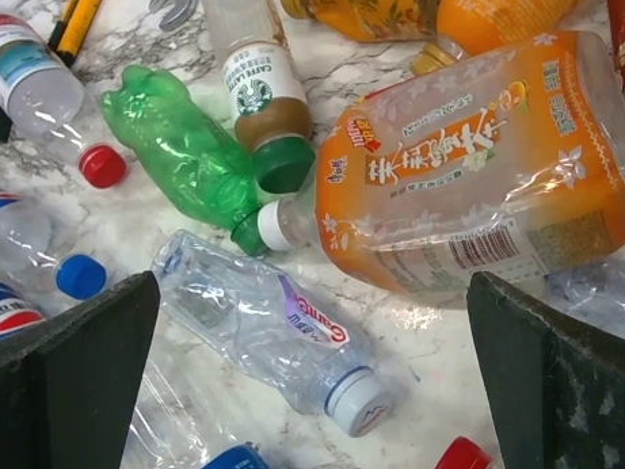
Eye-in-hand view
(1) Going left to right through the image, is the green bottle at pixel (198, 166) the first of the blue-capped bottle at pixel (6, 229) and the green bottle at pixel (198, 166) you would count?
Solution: No
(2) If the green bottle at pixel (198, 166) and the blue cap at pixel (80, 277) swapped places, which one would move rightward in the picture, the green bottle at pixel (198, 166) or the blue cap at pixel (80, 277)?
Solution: The blue cap
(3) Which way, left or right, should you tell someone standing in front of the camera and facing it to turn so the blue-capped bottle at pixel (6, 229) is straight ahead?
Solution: Right
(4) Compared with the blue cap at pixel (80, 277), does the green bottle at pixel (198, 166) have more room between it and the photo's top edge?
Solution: No
